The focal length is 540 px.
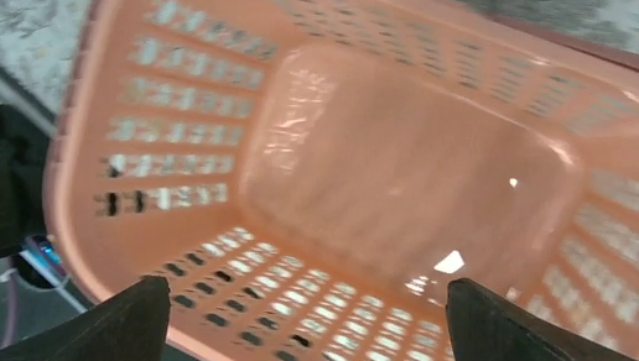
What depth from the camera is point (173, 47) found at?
30.4 cm

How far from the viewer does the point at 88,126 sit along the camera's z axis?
0.900 feet

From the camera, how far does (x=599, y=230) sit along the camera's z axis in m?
0.314

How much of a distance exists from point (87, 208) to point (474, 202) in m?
0.256

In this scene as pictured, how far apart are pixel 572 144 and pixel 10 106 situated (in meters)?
0.478

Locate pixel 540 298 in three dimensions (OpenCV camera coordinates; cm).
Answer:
(15.0, 8.1, 36.0)

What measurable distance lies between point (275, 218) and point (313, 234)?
0.034 metres

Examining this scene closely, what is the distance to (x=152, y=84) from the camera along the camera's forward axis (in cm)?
30.5

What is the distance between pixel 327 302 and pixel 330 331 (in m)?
0.038

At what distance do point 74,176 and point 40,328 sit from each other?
1.031ft

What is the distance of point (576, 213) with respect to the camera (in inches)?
14.31

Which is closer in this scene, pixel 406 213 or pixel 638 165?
pixel 638 165

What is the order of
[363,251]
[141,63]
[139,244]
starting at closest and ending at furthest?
[141,63], [139,244], [363,251]

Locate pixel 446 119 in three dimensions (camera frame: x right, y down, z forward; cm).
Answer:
(9.0, -4.3, 38.7)

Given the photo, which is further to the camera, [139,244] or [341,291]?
[341,291]

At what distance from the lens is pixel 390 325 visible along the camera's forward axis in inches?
14.21

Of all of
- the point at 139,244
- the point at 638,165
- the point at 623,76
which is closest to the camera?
the point at 623,76

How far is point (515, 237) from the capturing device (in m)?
0.378

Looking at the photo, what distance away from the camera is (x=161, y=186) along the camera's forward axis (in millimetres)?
346

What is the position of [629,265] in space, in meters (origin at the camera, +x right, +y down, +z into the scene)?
(0.146, 0.040, 0.251)

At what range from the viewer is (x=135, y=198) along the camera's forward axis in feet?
1.062

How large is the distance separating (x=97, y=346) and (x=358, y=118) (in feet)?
1.065

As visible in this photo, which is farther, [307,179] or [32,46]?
[32,46]
